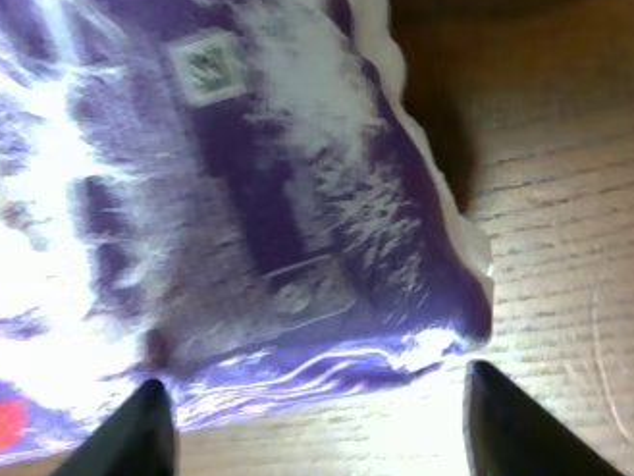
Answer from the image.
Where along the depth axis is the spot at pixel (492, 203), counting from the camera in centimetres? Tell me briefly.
Looking through the camera, the spot at pixel (492, 203) is about 14 centimetres away.
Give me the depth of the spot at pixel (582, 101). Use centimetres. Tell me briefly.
The spot at pixel (582, 101) sits 12 centimetres from the camera.
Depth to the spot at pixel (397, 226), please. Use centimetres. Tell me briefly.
The z-distance from the camera to the spot at pixel (397, 226) is 9 centimetres.
